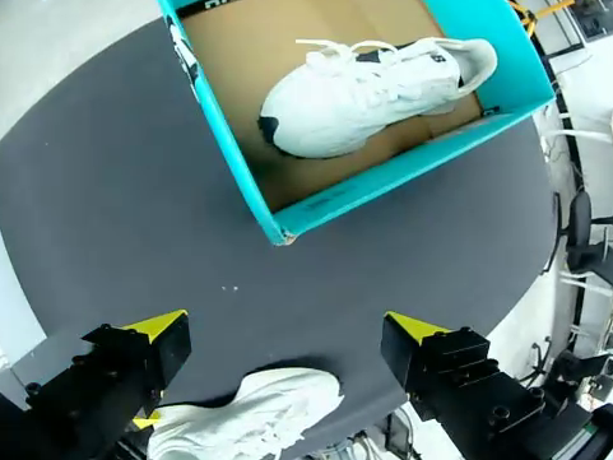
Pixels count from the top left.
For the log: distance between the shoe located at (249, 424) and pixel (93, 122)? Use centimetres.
Roughly 40.3 centimetres
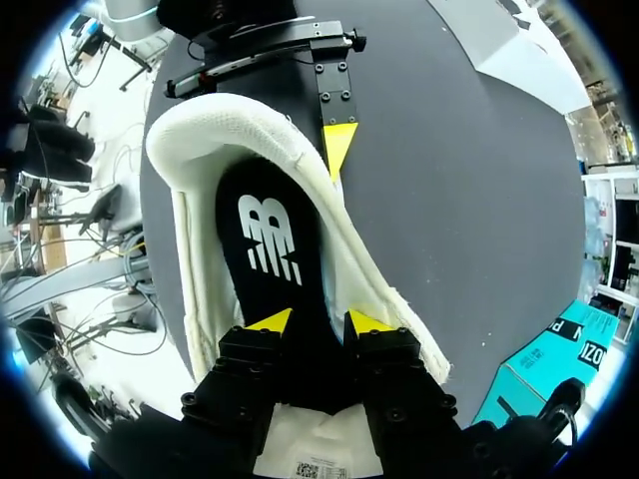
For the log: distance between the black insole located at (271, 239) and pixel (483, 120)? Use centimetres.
Roughly 23.6 centimetres
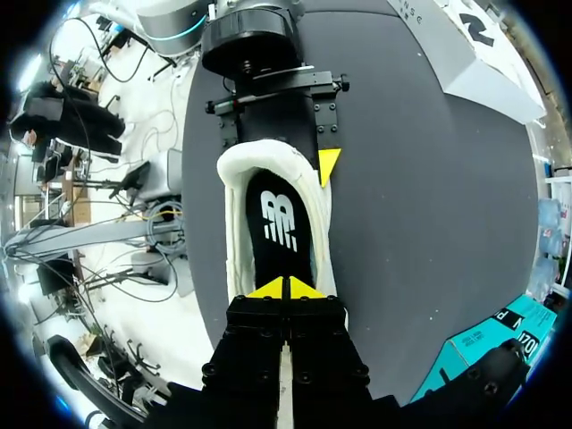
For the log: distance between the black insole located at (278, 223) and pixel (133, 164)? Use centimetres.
Roughly 183.2 centimetres
